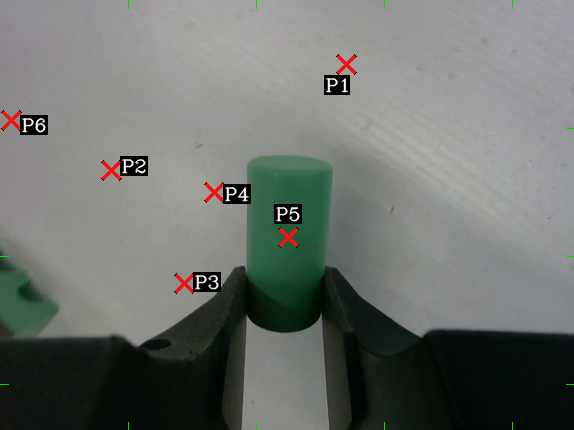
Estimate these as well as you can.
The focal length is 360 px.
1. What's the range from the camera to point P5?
12.0 cm
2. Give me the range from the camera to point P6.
20.0 cm
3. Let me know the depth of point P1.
16.7 cm
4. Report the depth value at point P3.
19.6 cm
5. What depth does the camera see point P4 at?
18.6 cm
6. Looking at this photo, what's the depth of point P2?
19.4 cm
